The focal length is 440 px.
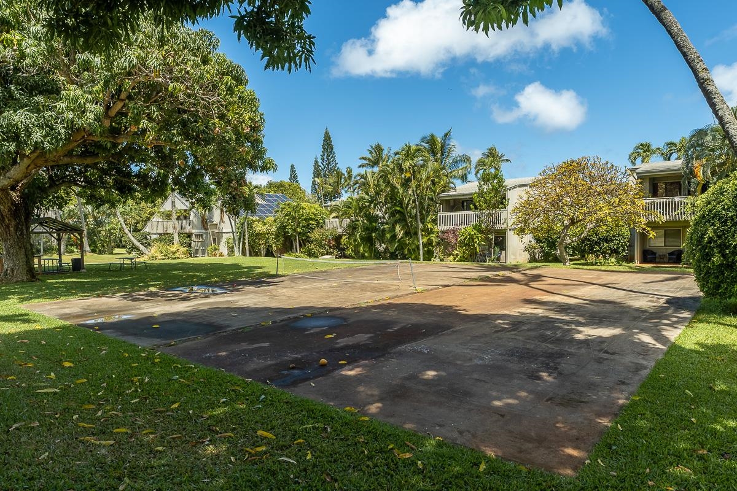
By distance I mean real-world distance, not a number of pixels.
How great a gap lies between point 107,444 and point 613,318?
27.5 ft

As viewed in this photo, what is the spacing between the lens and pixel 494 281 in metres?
15.2

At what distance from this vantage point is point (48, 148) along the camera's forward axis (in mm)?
10984

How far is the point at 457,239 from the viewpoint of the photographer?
2750 cm

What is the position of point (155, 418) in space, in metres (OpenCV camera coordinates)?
(-1.93, 1.57, 4.02)

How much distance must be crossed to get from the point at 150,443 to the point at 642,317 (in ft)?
28.2

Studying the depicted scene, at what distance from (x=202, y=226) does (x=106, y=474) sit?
136 ft

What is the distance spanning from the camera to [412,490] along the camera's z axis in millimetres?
2898

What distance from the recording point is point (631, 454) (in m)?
3.30

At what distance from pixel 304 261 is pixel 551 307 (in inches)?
748

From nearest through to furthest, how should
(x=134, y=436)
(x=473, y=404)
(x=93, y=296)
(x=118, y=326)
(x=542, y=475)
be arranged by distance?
(x=542, y=475), (x=134, y=436), (x=473, y=404), (x=118, y=326), (x=93, y=296)

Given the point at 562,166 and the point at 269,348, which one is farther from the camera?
the point at 562,166

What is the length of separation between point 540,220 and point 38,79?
62.6ft

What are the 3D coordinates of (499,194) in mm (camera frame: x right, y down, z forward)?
(7818, -3072, 26562)

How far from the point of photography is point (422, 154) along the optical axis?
28.0 m

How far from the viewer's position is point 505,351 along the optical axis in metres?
6.25

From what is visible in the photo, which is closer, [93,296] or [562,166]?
[93,296]

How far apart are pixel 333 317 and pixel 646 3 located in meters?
7.13

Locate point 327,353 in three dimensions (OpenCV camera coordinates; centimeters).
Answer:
(-58, 154, 634)

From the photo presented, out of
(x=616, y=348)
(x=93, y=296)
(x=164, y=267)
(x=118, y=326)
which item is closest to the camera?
(x=616, y=348)

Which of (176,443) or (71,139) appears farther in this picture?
(71,139)

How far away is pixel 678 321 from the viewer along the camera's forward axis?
8.04m

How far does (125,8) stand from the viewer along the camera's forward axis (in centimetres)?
445
